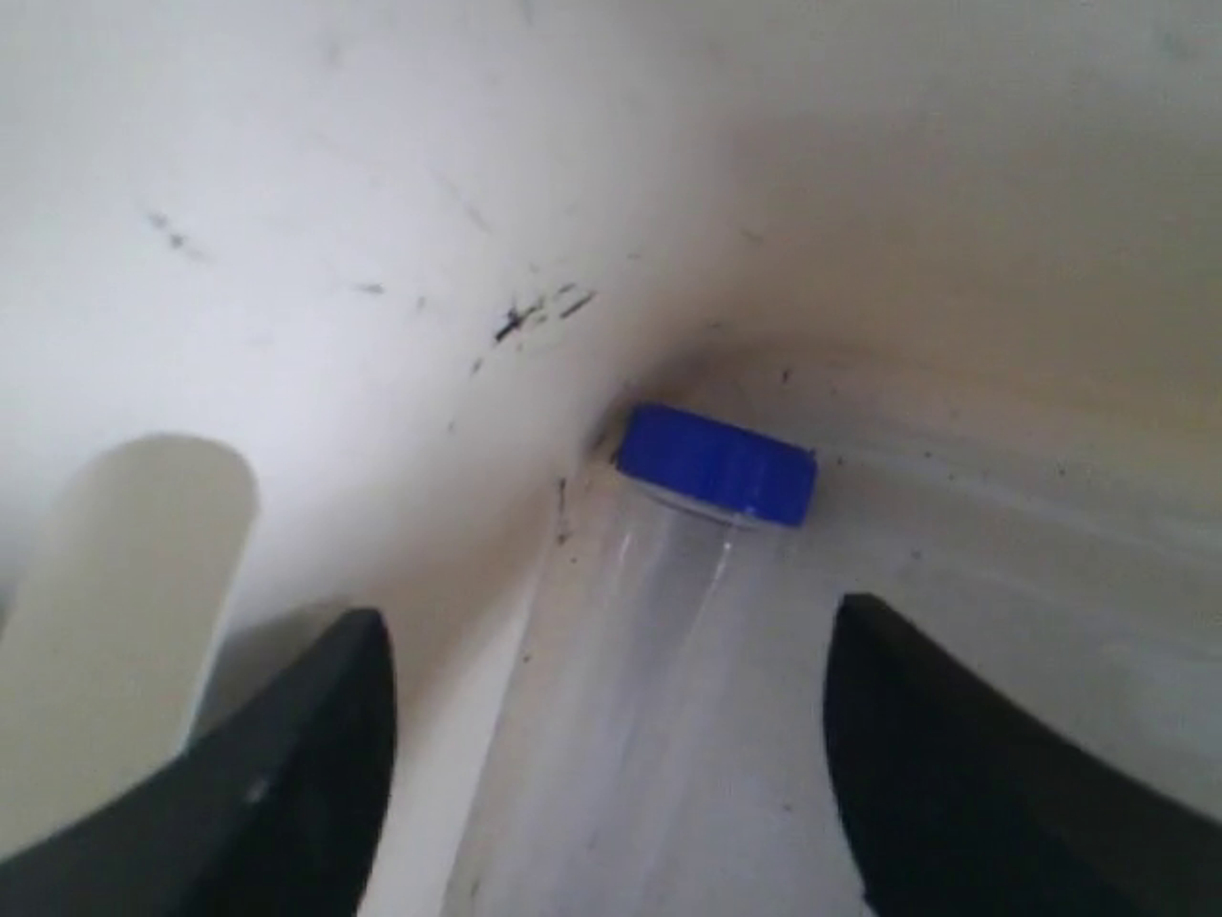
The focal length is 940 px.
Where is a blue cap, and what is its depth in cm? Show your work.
Location: (707, 459)
Edge pixels: (626, 435), (812, 494)
Size in pixels = √((812 - 626)² + (494 - 435)²) = 195 px
Physical size ≈ 3.2 cm
Distance from the camera = focal length × physical size / size in pixels = 940 × 3.2 / 195 = 15.4 cm
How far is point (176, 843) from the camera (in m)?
0.07
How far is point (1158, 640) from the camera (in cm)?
14.4
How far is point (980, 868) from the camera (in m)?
0.07
